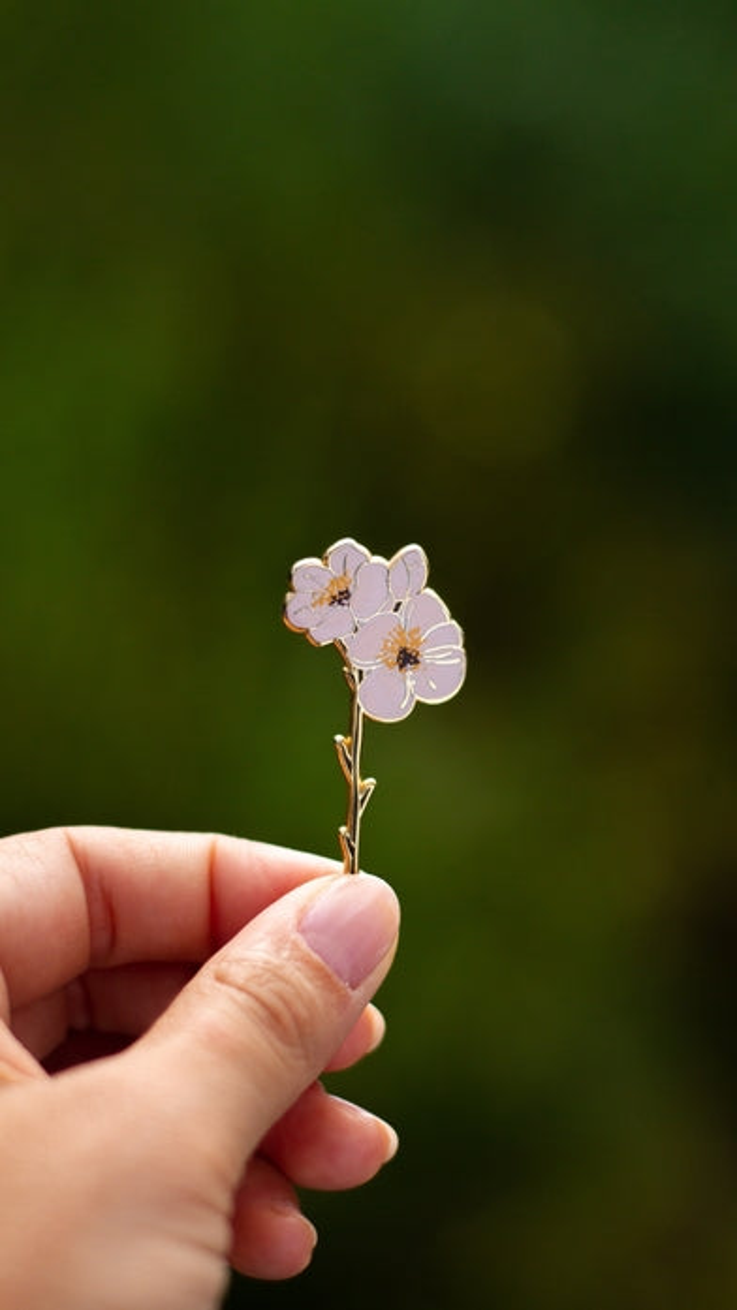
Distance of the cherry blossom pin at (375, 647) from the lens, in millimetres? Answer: It's roughly 269 mm from the lens.
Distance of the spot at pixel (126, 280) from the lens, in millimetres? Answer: It's roughly 355 mm from the lens.
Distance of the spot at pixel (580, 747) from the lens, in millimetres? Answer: It's roughly 363 mm from the lens.
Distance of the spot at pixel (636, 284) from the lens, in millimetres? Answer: It's roughly 360 mm from the lens.
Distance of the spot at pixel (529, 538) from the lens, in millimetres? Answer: It's roughly 363 mm from the lens.
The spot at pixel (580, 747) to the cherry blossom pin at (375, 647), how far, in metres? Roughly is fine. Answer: My estimate is 0.10 m.
